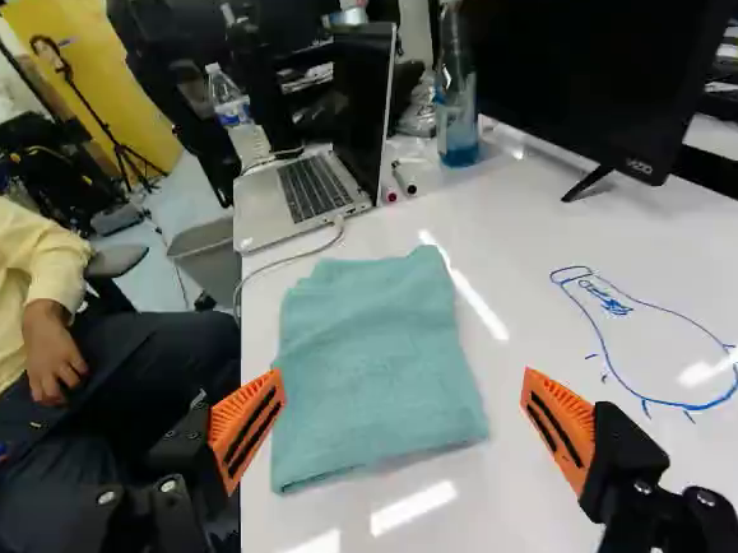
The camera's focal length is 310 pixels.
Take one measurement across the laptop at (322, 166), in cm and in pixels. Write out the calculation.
Physical span ≈ 29.1 cm
Edge pixels: (273, 242), (393, 59)
Span in pixels = √((393 − 273)² + (242 − 59)²) = 219 px
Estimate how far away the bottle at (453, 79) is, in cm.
48.1
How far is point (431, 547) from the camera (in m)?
0.182
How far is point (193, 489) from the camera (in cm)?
10.7
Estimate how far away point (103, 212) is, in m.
2.488
